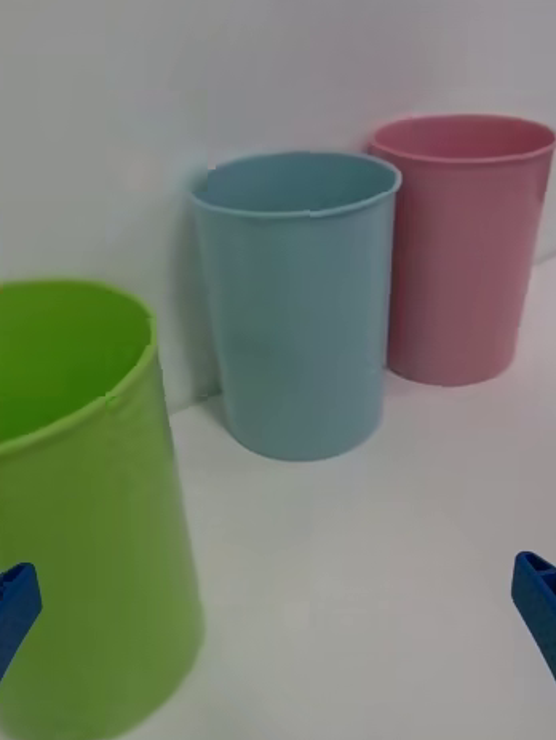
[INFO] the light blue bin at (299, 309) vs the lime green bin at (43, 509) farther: light blue bin
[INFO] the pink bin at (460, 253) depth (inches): 21.5
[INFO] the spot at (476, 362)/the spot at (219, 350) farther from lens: spot at (476, 362)
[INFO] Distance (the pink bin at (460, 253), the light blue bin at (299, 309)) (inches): 6.8
